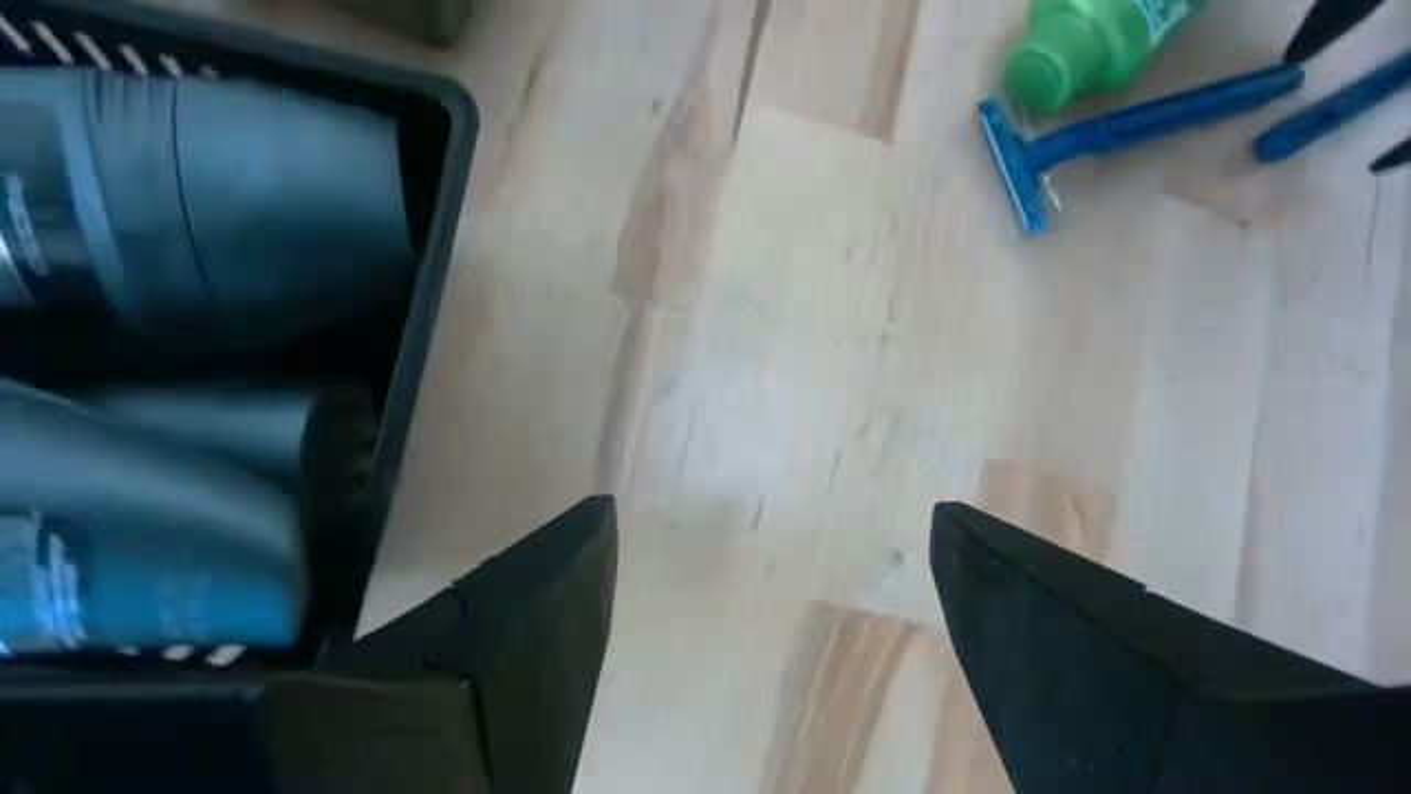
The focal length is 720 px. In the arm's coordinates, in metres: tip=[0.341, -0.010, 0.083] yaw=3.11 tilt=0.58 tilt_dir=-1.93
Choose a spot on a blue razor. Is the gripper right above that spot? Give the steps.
Blue razor: pixel (1202, 106)
Going straight down, the gripper lands at: (688, 535)
Error right in the picture ≈ 0.170 m
Error up in the picture ≈ 0.137 m
Picture right, in the arm's axes = (cos(yaw), sin(yaw)) = (cos(3.11), sin(3.11)) = (-1.000, 0.032)
Picture up, in the arm's axes = (-sin(yaw), cos(yaw)) = (-0.032, -1.000)
Move = error right × picture right + error up × picture up = 0.170 × (-1.000, 0.032) + 0.137 × (-0.032, -1.000) = (-0.174, -0.132) m
Goal = tip + move = (0.341, -0.010) + (-0.174, -0.132) = (0.167, -0.142) m
Distance to move = √((-0.174)² + (-0.132)²) = 0.218 m
Lined up (within 0.02 m)? 0.218 ≥ 0.02, so no
